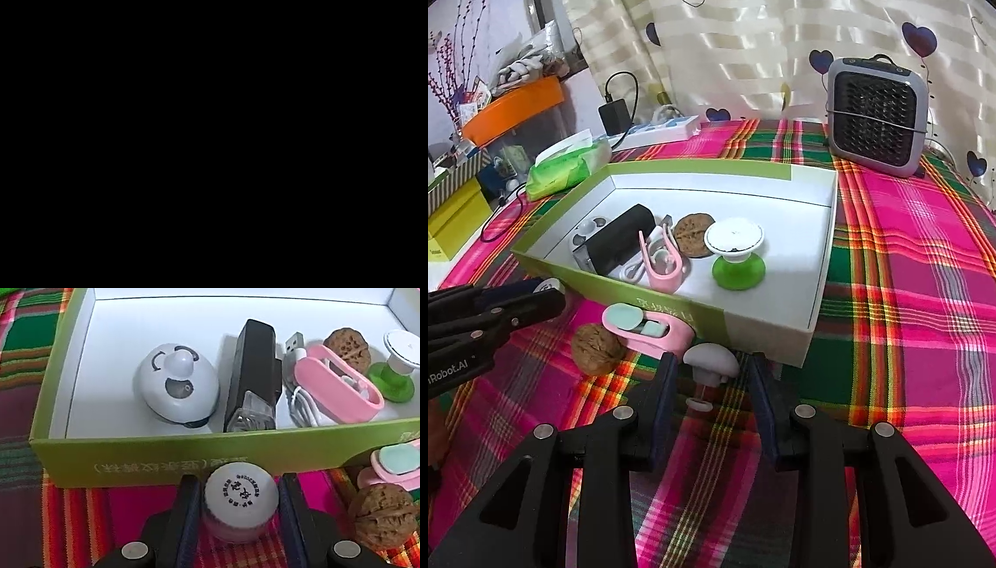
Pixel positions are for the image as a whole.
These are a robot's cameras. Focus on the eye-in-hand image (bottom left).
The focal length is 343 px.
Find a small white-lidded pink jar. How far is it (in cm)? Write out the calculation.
Location: (240, 502)
Endpoints: (241, 461), (241, 543)
Size in the image = 543 - 461 = 82 px
Physical size ≈ 3.0 cm
Depth = focal length × physical size / size in the image = 343 × 3.0 / 82 = 12.5 cm
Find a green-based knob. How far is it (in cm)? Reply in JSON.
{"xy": [402, 366], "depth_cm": 17.7}
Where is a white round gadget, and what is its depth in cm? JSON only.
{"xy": [176, 383], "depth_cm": 15.1}
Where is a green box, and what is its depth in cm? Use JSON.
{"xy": [139, 458], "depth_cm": 12.0}
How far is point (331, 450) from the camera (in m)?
0.14
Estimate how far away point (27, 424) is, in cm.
14.8
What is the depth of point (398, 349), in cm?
17.3
